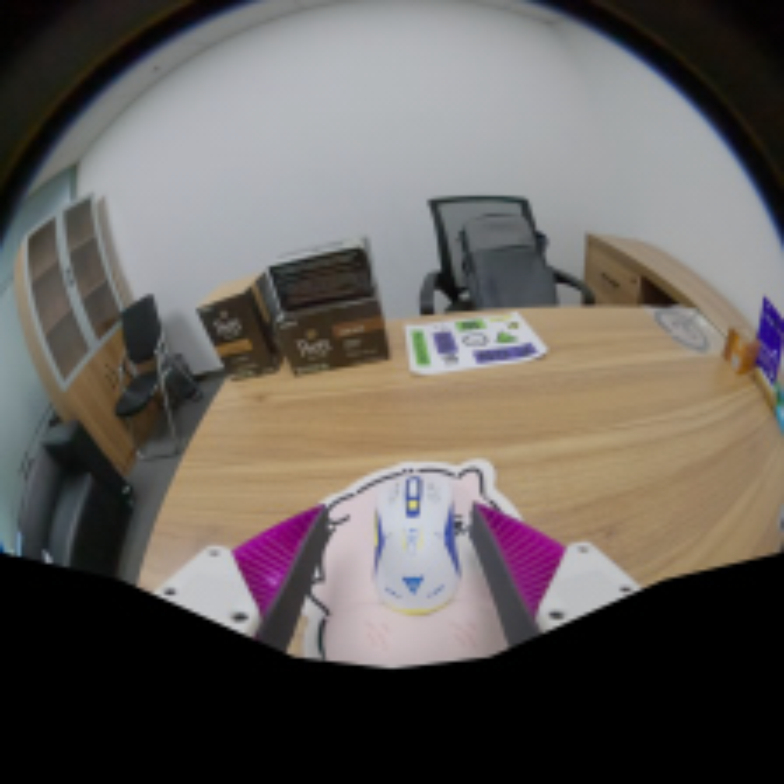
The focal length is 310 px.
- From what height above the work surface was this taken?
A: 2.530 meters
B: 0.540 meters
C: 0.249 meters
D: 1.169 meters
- C
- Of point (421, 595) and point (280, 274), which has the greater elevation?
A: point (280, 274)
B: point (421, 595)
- A
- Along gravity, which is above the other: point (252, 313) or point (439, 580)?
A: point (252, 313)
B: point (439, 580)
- A
